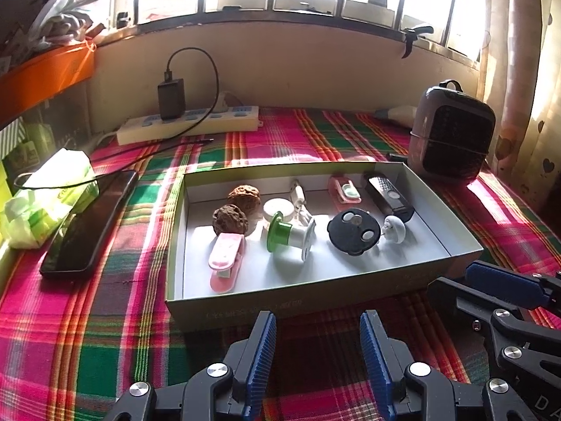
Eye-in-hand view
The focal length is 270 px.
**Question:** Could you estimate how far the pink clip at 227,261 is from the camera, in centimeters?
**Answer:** Roughly 17.3 centimeters from the viewpoint.

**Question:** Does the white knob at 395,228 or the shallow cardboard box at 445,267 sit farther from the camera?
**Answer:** The white knob, it's more distant.

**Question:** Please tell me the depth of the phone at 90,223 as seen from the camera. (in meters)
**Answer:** Somewhere near 0.205 meters.

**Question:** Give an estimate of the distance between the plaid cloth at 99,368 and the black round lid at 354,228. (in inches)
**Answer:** About 9.0 inches, straight-line.

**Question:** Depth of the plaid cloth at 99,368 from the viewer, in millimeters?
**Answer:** It's 124 millimeters away.

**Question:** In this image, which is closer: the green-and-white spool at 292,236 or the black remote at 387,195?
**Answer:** The green-and-white spool is in front.

